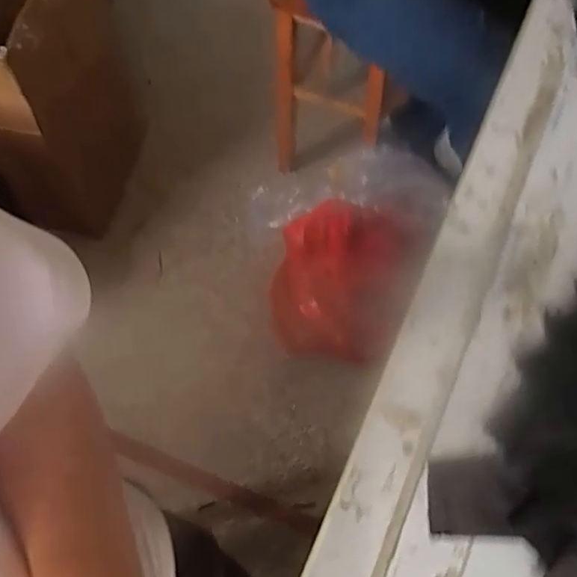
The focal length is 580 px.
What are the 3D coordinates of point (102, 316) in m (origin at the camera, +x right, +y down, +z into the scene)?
(-0.429, 0.073, 1.347)

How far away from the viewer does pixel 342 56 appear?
1.71 metres

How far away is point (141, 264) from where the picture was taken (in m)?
1.42

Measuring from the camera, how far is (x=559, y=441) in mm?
379

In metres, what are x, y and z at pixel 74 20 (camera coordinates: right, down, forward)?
(-0.355, -0.432, 1.059)

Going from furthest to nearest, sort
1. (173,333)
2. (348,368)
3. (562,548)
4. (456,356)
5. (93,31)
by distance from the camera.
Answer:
(173,333)
(348,368)
(93,31)
(456,356)
(562,548)

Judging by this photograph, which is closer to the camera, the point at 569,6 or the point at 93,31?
the point at 569,6

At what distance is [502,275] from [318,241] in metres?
0.72

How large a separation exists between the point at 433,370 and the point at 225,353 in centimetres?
91.4

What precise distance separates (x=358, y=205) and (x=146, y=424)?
0.65 meters

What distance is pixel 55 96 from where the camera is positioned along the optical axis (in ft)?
3.64

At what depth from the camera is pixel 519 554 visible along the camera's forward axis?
14.13 inches

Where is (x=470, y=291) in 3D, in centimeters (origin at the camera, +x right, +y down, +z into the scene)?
(14.7, 0.5, 47.1)

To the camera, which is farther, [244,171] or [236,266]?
[244,171]

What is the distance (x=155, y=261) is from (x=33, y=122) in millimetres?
399

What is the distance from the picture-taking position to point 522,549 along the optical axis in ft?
1.18

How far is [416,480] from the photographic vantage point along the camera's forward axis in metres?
0.39

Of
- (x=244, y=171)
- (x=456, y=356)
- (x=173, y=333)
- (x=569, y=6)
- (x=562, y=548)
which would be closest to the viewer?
(x=562, y=548)

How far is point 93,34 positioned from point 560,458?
1.03 m

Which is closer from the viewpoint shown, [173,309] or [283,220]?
[283,220]

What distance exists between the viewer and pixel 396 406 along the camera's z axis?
0.42 meters

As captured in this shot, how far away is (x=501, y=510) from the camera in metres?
0.37

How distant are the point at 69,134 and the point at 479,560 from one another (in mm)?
1098
